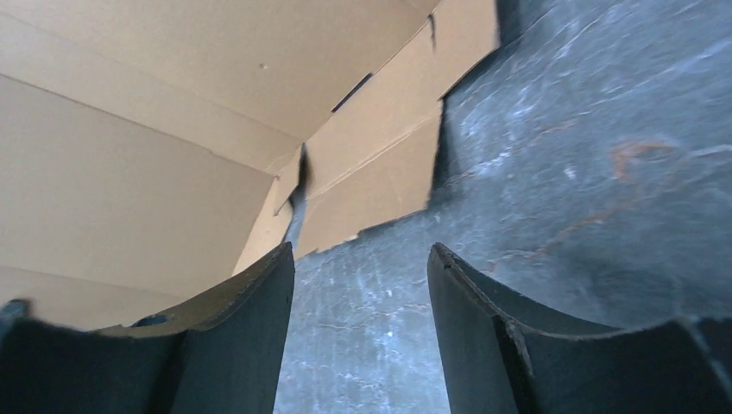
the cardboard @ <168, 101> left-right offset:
Left by 7 in
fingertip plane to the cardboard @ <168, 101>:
7 in
